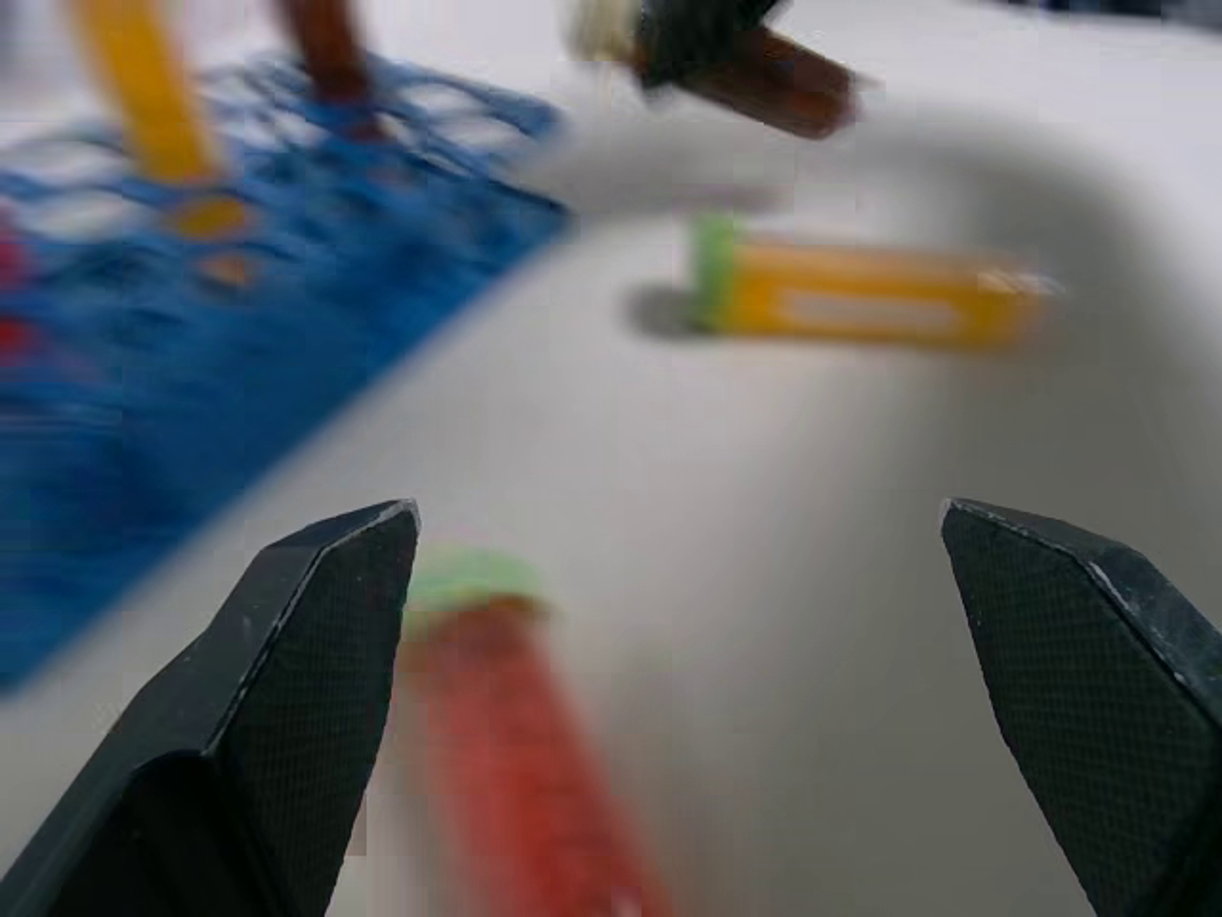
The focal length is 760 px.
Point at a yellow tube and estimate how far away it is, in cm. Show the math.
Position in the image: (760, 285)
Endpoints: (699, 272), (1029, 321)
Span in pixels = sqrt((1029 - 699)^2 + (321 - 272)^2) = 334 px
Actual span ≈ 11.1 cm
Depth = focal length * actual span / span in pixels = 760 * 11.1 / 334 = 25.3 cm
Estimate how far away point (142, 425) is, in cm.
17.4
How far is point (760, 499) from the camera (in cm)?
20.2
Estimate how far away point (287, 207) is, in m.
0.231
